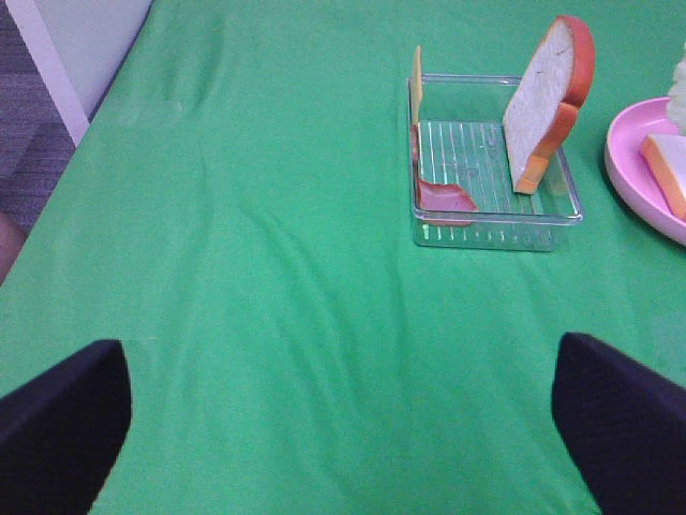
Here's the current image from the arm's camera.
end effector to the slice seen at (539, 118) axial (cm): 36.2
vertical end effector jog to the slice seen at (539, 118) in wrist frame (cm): up: 0.2
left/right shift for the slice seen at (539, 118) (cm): right: 17.7
